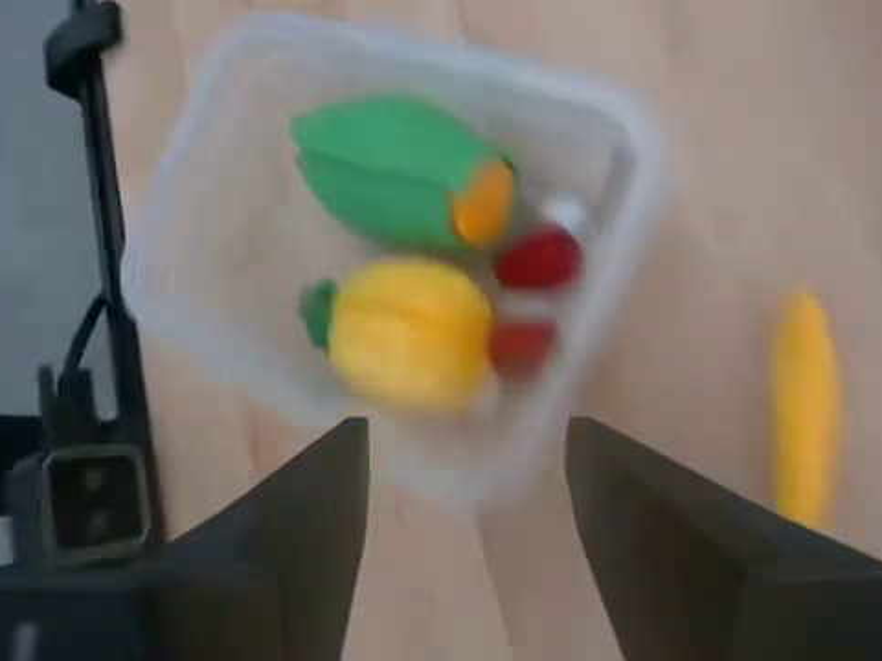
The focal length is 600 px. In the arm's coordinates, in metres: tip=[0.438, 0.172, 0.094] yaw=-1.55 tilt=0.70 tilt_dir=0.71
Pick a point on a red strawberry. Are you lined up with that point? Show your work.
Red strawberry: at (541, 259)
Where the gripper would land if it went straight down: (592, 435)
Gap right in the picture ≈ -0.011 m
Gap up in the picture ≈ 0.055 m
Picture right, in the arm's axes = (cos(yaw), sin(yaw)) = (cos(-1.55), sin(-1.55)) = (0.021, -1.000)
Picture up, in the arm's axes = (-sin(yaw), cos(yaw)) = (1.000, 0.021)
Move = gap right × picture right + gap up × picture up = -0.011 × (0.021, -1.000) + 0.055 × (1.000, 0.021) = (0.055, 0.012) m
Goal = tip + move = (0.438, 0.172) + (0.055, 0.012) = (0.493, 0.184) m
Length of the move = √(0.055² + 0.012²) = 0.056 m
Lined up (within 0.02 m)? 0.056 ≥ 0.02, so no
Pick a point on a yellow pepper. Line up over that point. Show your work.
Yellow pepper: at (397, 324)
Where the gripper would land if it went straight down: (592, 435)
Gap right in the picture ≈ -0.044 m
Gap up in the picture ≈ 0.032 m
Picture right, in the arm's axes = (cos(yaw), sin(yaw)) = (cos(-1.55), sin(-1.55)) = (0.021, -1.000)
Picture up, in the arm's axes = (-sin(yaw), cos(yaw)) = (1.000, 0.021)
Move = gap right × picture right + gap up × picture up = -0.044 × (0.021, -1.000) + 0.032 × (1.000, 0.021) = (0.031, 0.045) m
Goal = tip + move = (0.438, 0.172) + (0.031, 0.045) = (0.469, 0.217) m
Length of the move = √(0.031² + 0.045²) = 0.055 m
Lined up before moving (within 0.02 m)? 0.055 ≥ 0.02, so no
